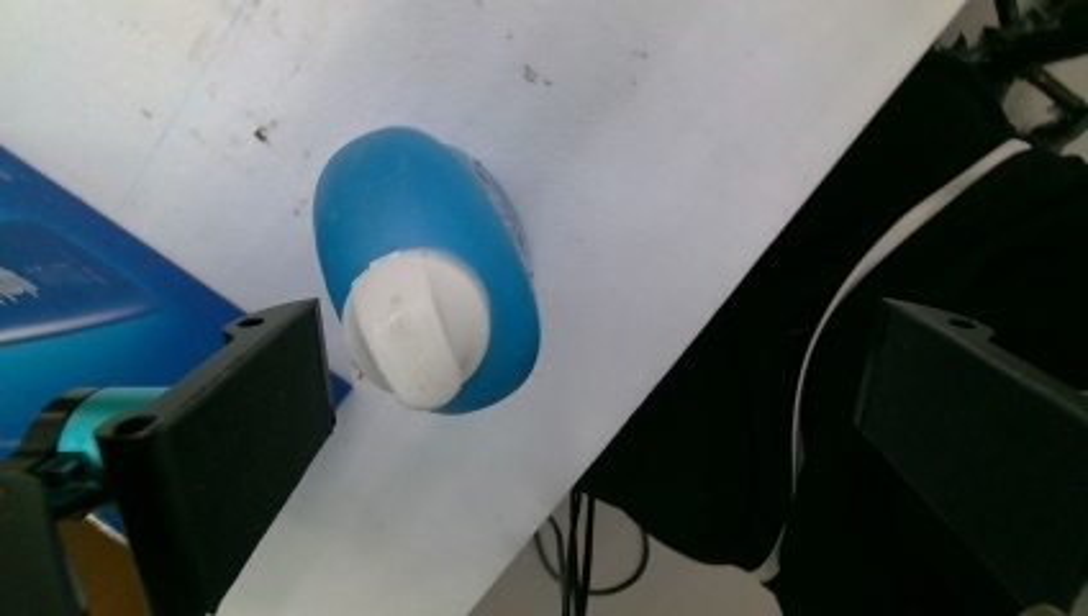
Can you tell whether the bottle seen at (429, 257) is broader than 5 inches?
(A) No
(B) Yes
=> (A) No
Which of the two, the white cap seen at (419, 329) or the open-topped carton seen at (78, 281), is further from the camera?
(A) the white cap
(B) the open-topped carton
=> (B) the open-topped carton
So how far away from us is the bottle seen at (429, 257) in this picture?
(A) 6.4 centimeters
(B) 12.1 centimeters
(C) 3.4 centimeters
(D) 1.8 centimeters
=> (B) 12.1 centimeters
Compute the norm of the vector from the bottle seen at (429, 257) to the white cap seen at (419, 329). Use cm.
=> 1.7 centimeters
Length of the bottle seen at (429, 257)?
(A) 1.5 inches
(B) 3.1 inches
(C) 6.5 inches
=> (B) 3.1 inches
